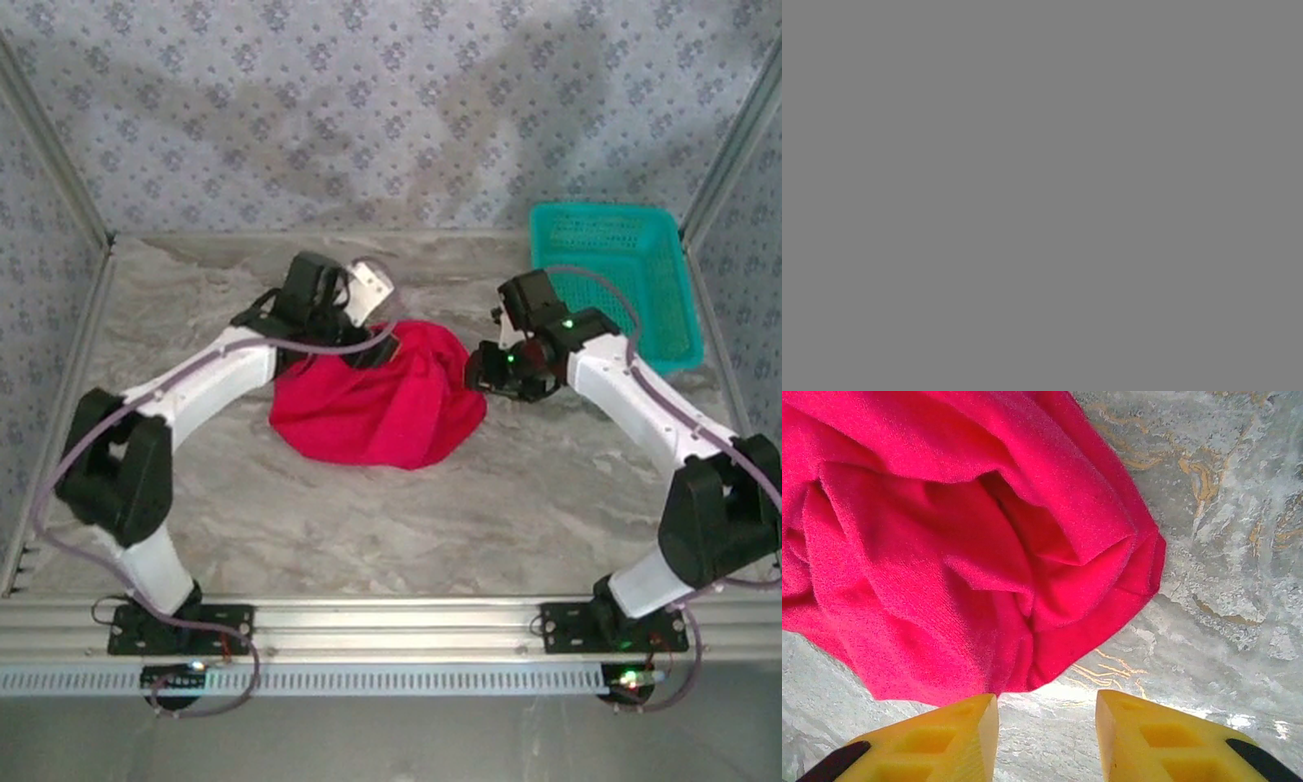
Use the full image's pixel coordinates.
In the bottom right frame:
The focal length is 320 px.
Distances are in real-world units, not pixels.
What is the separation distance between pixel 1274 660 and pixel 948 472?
0.660ft

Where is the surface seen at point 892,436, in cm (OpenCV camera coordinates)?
(-4.8, -4.8, 10.1)

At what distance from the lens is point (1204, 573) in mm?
191

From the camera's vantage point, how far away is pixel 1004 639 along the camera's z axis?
164mm

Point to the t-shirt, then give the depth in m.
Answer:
[946,554], 0.122 m

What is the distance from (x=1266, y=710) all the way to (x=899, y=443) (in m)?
0.235

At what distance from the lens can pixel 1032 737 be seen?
257 millimetres

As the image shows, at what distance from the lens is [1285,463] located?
0.552 feet

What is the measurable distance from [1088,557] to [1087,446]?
0.072 meters

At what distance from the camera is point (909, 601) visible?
0.116 meters

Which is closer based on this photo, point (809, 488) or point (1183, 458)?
point (809, 488)

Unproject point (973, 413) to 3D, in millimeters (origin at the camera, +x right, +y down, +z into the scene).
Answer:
(-23, -57, 104)

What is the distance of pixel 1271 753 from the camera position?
0.629 feet

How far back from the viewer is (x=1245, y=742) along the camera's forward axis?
0.062 metres

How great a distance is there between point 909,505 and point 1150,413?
15.4 cm

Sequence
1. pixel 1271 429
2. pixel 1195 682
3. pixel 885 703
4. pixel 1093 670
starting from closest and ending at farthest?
pixel 1271 429 < pixel 1195 682 < pixel 1093 670 < pixel 885 703

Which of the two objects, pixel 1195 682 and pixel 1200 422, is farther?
pixel 1195 682

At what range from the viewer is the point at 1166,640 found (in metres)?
0.206
